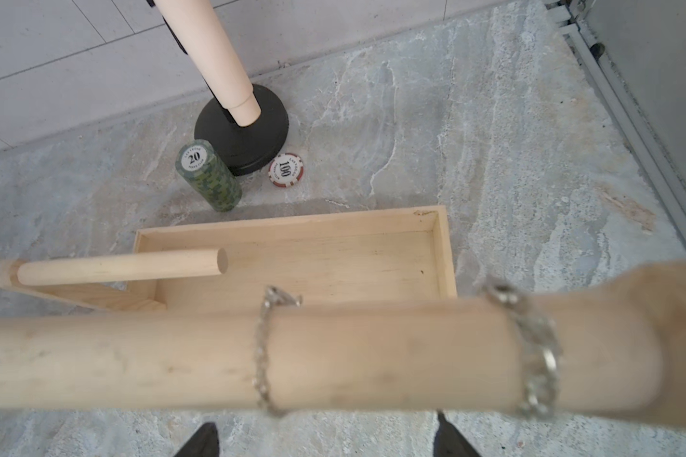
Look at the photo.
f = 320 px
Aligning with the red-white chip @ (287, 169). Lateral correction? Vertical correction?
left 4.3cm and up 0.2cm
From where the fingers are now, what move reaches the black round-based stand @ (245, 147)? Give all three directions.
left 9.1cm, up 2.2cm and forward 31.7cm
Depth reading at the red-white chip @ (287, 169)?
36.5cm
